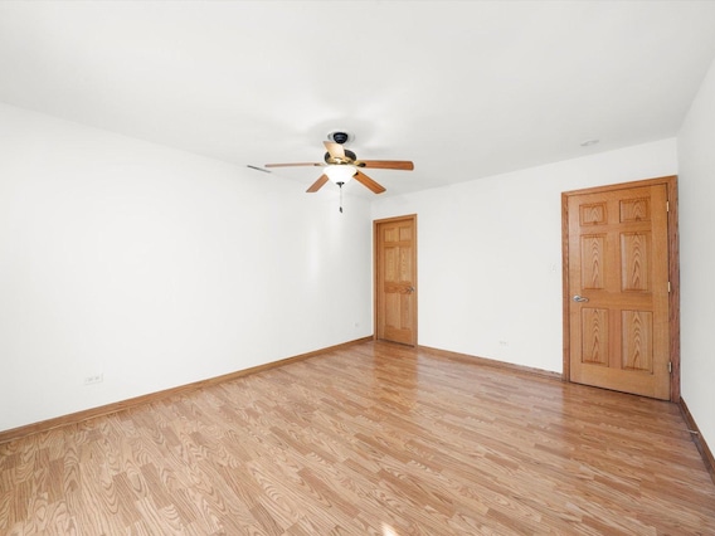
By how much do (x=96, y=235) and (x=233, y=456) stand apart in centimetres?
234

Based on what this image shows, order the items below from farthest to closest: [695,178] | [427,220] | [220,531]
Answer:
[427,220]
[695,178]
[220,531]

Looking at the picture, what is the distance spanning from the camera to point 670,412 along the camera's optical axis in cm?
267

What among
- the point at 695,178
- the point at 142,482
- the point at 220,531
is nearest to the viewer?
the point at 220,531

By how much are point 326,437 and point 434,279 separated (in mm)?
3040

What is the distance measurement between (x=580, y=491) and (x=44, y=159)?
465 centimetres

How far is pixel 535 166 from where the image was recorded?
3.69 metres

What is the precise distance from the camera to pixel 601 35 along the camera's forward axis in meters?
1.65

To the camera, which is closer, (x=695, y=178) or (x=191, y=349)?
(x=695, y=178)

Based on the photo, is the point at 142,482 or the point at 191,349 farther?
the point at 191,349

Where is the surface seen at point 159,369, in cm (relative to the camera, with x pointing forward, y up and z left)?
(306, -107, 209)

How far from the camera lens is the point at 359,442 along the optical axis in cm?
226

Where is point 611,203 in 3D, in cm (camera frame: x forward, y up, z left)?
(318, 71, -277)

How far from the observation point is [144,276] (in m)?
2.99

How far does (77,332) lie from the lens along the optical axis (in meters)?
2.59

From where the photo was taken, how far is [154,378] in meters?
3.02

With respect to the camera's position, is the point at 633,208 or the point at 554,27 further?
the point at 633,208

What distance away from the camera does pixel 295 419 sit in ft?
8.59

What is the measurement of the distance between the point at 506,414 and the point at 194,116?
384 centimetres

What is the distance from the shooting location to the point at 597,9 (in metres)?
1.48

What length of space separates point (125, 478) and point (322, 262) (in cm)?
335

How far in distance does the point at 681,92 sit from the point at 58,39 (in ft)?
13.7

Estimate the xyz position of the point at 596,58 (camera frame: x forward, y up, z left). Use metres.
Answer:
(1.82, 1.32, -1.50)
